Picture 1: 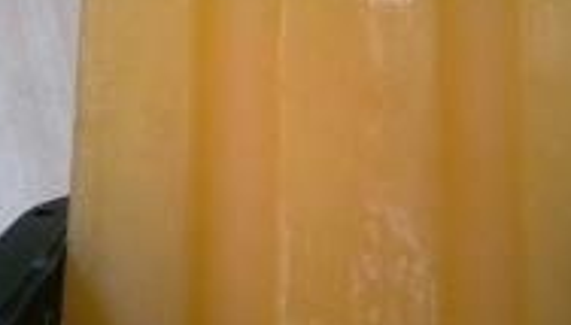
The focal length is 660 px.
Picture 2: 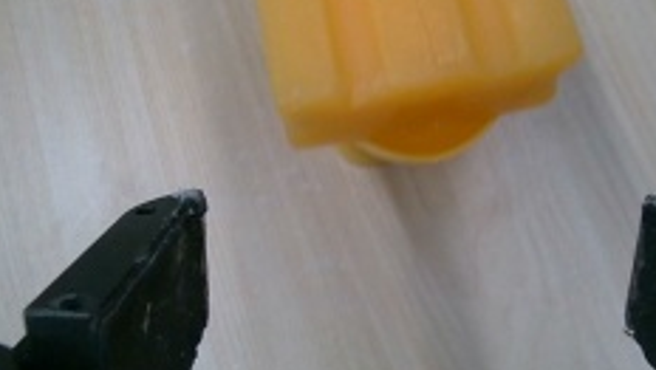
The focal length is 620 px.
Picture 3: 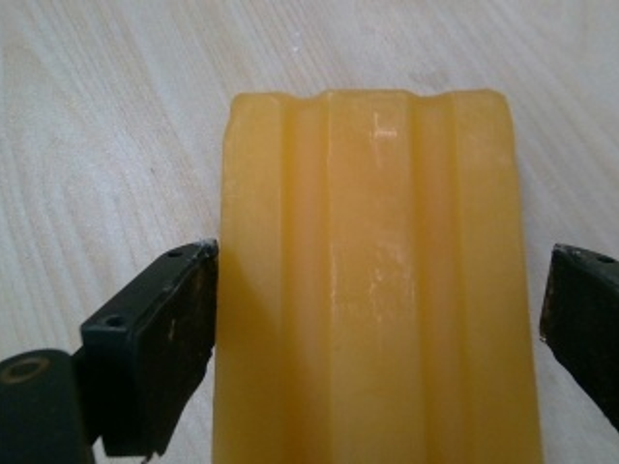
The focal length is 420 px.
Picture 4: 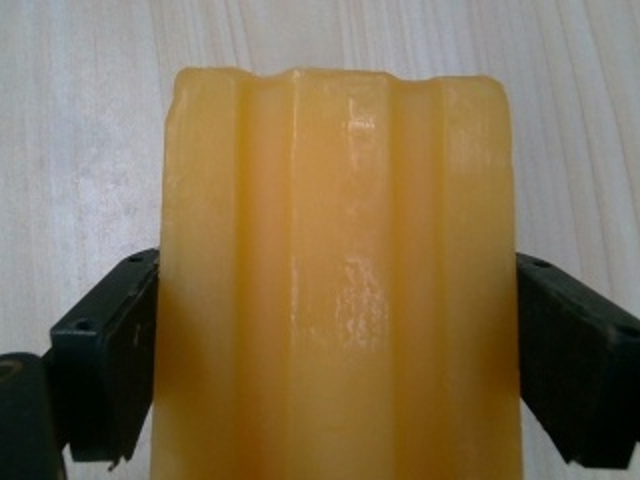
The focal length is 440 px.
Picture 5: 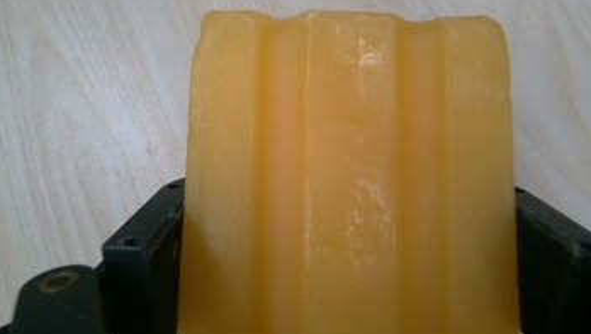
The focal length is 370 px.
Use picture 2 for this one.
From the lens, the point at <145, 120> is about 0.234 metres away.
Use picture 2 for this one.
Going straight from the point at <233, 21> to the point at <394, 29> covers 0.121 metres.
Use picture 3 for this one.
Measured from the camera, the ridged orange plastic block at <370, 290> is 0.079 metres away.
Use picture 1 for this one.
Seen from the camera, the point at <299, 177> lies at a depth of 0.074 metres.
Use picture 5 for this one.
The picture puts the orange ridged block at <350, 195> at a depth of 0.074 metres.
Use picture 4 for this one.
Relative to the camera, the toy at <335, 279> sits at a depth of 0.077 metres.
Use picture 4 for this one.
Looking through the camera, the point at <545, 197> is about 0.183 metres away.
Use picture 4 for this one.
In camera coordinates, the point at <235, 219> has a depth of 0.079 metres.
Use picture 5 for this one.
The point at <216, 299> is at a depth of 0.073 metres.
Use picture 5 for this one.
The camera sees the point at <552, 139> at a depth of 0.138 metres.
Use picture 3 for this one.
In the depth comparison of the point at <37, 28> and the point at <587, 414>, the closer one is the point at <587, 414>.
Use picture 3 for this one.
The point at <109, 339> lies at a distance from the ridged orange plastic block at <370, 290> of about 0.044 metres.
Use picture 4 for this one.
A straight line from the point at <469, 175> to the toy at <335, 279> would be 0.031 metres long.
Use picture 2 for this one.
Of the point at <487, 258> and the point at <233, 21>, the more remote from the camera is the point at <233, 21>.
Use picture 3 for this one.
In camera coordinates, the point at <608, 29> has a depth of 0.133 metres.
